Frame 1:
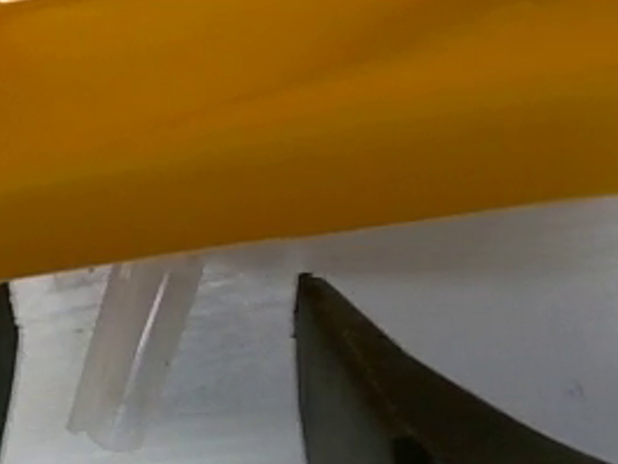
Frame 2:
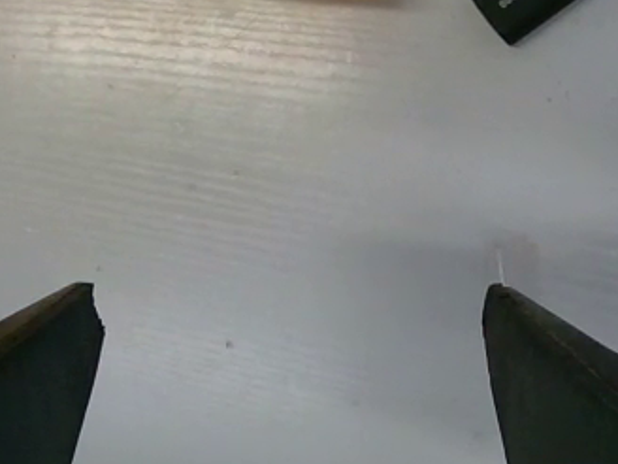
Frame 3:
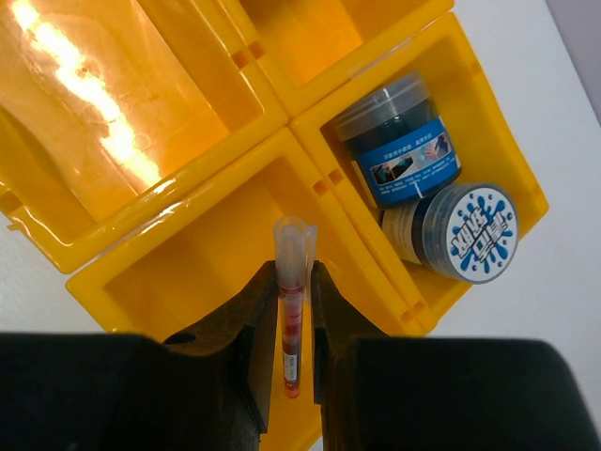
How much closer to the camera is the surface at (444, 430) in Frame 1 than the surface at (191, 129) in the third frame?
5.6 inches
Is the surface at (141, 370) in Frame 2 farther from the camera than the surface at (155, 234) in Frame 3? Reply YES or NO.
YES
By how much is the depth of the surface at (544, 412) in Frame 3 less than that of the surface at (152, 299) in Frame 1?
5.2 inches
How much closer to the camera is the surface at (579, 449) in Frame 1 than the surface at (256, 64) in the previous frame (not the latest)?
3.7 inches
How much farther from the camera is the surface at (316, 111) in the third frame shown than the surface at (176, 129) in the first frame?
4.2 inches
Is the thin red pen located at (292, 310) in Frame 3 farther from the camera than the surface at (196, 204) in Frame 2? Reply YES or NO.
NO
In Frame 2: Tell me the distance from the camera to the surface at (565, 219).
10.1 inches
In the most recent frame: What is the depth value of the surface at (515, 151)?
9.0 inches
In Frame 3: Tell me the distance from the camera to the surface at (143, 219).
6.1 inches
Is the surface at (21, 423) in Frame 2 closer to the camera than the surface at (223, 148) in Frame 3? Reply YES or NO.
YES
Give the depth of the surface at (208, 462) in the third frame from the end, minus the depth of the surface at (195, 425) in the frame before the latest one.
-4.8 inches
